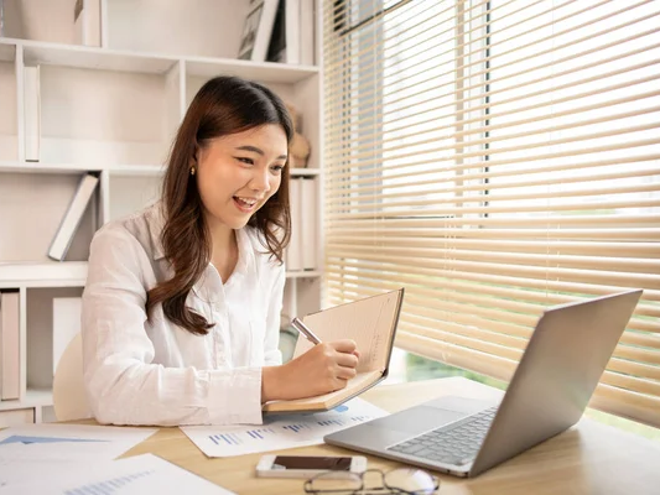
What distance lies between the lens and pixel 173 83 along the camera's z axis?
2.42m

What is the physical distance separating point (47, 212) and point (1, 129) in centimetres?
31

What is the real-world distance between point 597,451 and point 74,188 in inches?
80.0

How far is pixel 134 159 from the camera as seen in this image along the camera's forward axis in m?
2.53

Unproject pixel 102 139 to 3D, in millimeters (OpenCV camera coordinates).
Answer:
(-825, -393, 2497)

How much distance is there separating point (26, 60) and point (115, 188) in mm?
516

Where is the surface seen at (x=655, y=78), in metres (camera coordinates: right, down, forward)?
(0.58, -0.30, 1.21)

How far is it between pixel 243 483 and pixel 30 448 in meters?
0.36

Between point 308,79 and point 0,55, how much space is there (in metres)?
1.07

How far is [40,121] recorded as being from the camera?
2.23m

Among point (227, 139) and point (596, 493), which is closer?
point (596, 493)

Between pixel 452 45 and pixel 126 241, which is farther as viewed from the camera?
pixel 452 45

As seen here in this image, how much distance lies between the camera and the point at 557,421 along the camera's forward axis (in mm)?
1053

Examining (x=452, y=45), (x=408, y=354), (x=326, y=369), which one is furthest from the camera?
(x=408, y=354)

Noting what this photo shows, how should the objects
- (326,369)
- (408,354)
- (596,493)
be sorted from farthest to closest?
1. (408,354)
2. (326,369)
3. (596,493)

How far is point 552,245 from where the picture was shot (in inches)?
55.9

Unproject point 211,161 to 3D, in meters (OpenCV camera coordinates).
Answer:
(-0.26, -0.19, 1.51)

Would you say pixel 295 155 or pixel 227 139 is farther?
pixel 295 155

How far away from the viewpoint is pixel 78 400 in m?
1.54

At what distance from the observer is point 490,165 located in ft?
5.24

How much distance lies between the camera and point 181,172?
1.54m

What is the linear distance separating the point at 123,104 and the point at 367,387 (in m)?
1.78

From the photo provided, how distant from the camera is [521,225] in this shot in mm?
1522
